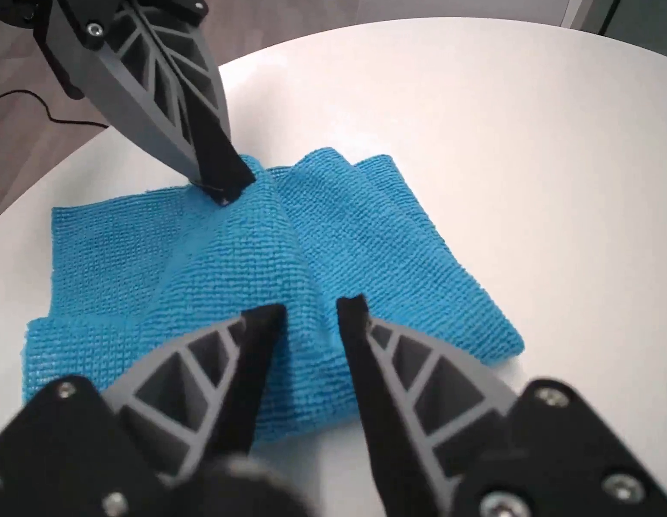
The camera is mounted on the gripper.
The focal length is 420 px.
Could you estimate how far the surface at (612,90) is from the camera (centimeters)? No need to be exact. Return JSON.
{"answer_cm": 33}
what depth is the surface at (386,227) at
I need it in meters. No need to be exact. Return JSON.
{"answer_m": 0.17}
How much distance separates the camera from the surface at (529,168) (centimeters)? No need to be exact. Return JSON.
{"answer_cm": 24}
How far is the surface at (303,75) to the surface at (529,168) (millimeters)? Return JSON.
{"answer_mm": 158}
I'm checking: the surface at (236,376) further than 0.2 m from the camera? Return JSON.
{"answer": false}
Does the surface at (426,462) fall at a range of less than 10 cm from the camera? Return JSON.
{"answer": true}
